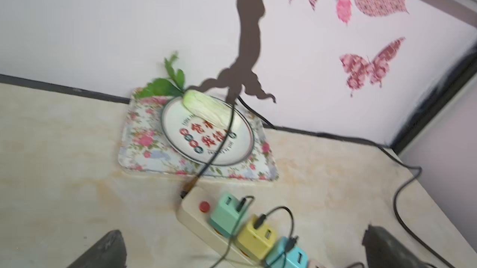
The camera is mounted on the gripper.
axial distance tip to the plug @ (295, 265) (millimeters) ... 126
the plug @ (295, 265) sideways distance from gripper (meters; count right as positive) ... +0.07
